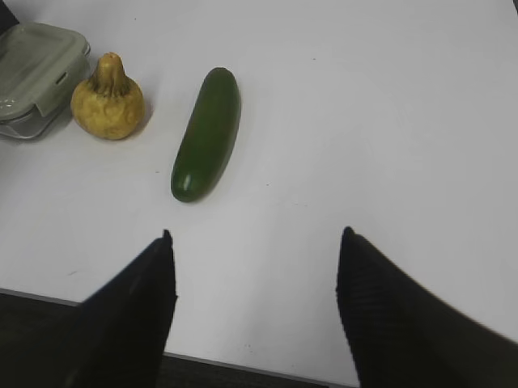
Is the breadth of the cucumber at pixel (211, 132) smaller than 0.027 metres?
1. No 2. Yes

1. No

